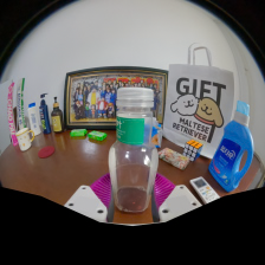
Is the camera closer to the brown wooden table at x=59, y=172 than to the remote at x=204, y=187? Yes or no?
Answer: No.
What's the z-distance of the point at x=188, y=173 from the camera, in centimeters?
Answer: 25.6 cm.
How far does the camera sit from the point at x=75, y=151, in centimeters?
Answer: 33.1 cm.
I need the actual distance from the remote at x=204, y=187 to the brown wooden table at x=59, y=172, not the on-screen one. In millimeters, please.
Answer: 391 mm.
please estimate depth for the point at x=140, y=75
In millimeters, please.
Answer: 492 mm.
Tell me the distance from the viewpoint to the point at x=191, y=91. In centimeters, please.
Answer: 32.3 cm.
